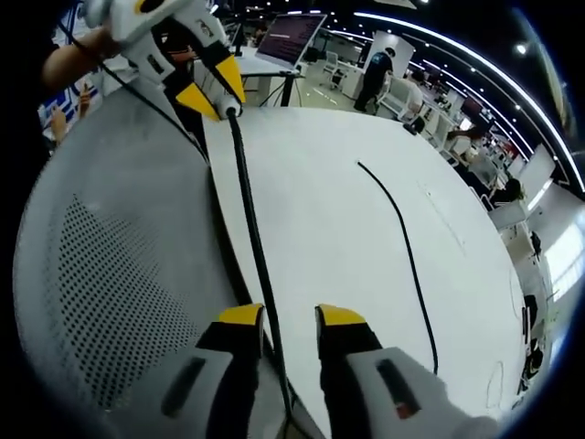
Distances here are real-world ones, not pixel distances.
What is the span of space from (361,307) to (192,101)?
1.090 feet

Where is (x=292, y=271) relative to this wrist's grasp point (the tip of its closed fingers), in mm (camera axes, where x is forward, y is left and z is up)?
(152, 2, -11)

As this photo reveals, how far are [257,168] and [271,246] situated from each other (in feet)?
0.593

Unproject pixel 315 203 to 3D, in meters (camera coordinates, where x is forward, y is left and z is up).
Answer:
(0.366, -0.046, 0.034)

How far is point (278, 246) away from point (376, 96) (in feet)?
12.259

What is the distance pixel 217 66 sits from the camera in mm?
116

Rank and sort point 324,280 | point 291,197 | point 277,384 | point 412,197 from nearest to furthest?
point 277,384
point 324,280
point 291,197
point 412,197

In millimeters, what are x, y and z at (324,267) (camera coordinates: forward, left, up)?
(291, -50, -71)

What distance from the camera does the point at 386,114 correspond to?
2583 mm

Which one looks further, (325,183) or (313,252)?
(325,183)

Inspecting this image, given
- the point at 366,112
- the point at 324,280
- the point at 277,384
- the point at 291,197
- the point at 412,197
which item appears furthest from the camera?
the point at 366,112

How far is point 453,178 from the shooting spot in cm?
68.8

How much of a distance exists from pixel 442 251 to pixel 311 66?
17.778 feet

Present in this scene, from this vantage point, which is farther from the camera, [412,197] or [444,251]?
[412,197]

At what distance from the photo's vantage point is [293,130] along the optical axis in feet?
1.706

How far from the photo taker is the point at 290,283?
26.6cm

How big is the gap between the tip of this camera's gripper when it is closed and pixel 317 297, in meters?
0.147

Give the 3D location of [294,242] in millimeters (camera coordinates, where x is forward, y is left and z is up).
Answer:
(306, -5, -34)

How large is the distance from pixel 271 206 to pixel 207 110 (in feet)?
0.715

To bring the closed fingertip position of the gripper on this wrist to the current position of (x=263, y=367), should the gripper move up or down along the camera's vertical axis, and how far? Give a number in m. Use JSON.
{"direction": "down", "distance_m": 0.119}

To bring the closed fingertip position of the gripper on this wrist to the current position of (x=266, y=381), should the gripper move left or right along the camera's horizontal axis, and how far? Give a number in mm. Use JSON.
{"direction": "left", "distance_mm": 35}

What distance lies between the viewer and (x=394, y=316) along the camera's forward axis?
0.259m

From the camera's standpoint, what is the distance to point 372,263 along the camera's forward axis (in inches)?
12.31

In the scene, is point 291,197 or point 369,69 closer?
point 291,197

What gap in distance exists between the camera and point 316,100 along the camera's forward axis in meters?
2.819

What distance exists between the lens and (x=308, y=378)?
189 mm

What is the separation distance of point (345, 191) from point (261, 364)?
1.175 ft
